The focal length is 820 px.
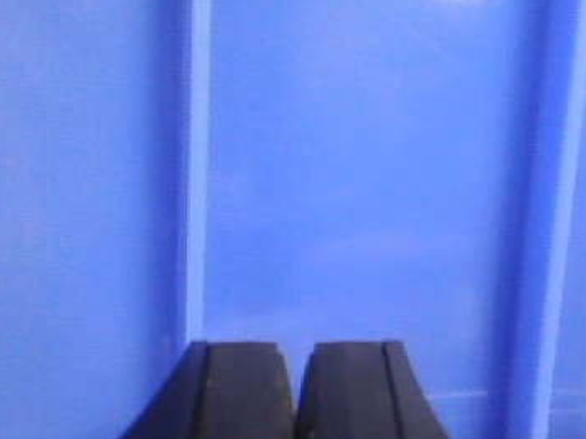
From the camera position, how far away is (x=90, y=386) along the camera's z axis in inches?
7.74

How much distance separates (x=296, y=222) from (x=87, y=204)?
47 millimetres

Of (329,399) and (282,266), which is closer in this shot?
(329,399)

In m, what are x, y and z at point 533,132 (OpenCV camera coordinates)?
(0.056, -0.020, 0.193)

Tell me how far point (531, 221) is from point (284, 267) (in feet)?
0.197

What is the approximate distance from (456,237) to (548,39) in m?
0.050

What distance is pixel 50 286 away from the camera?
0.609ft

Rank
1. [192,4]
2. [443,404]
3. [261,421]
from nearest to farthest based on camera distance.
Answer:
1. [261,421]
2. [192,4]
3. [443,404]

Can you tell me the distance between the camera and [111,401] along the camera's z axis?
199mm

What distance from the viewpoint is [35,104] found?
170 millimetres

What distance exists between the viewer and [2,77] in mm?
167

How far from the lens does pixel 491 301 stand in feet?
0.677

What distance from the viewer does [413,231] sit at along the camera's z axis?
196 mm

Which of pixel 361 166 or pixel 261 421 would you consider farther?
pixel 361 166

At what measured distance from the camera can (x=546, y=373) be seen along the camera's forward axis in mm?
209

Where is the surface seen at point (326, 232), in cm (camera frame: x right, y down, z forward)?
(0.8, 0.3, 19.2)

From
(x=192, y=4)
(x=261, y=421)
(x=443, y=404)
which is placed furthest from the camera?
(x=443, y=404)

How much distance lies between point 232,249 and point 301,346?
31 mm

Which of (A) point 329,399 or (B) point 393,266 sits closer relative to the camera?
(A) point 329,399

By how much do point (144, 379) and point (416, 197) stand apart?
0.252 ft

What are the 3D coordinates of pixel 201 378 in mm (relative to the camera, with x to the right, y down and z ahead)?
(-11, 18, 97)

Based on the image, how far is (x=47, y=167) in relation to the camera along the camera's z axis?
0.175 metres

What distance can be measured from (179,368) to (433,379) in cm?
12.4
